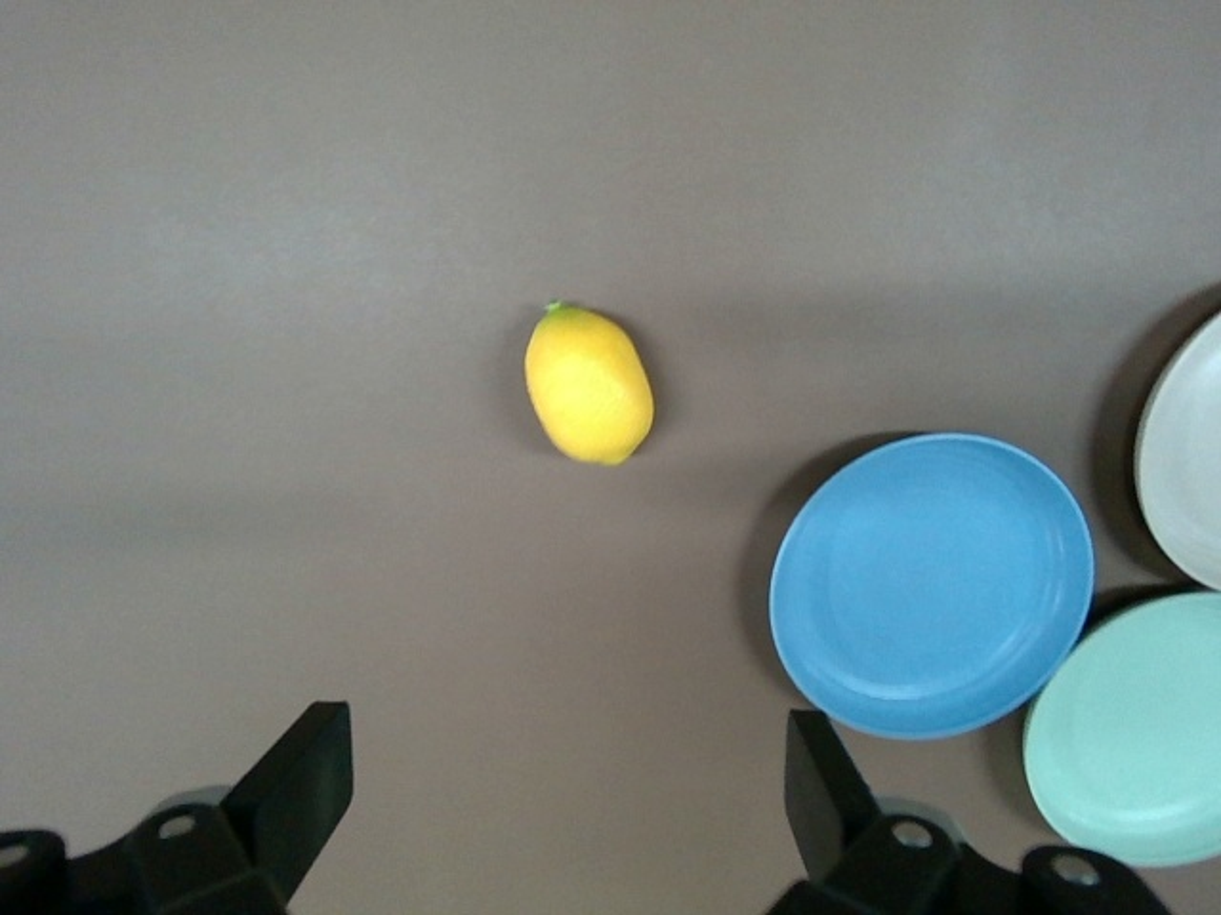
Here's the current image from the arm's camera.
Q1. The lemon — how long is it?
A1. 94 mm

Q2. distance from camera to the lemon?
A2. 376 mm

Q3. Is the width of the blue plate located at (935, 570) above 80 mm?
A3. Yep

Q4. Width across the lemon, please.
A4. 61 mm

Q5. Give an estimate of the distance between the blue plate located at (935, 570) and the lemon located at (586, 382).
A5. 256 mm

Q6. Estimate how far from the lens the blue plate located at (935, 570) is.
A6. 462 mm

